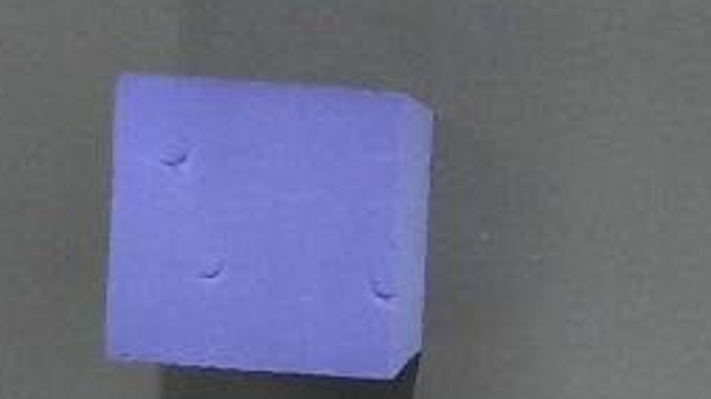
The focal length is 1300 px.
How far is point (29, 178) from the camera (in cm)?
33.3
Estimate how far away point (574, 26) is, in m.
0.325
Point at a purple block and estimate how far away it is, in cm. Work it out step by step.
Position in the image: (268, 243)
Edge pixels: (259, 368), (276, 84)
Apparent size = sqrt((276 - 259)^2 + (368 - 84)^2) = 285 px
True size: about 5.9 cm
Distance from the camera = focal length * true size / apparent size = 1300 * 5.9 / 285 = 26.9 cm
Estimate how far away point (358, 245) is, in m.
0.271
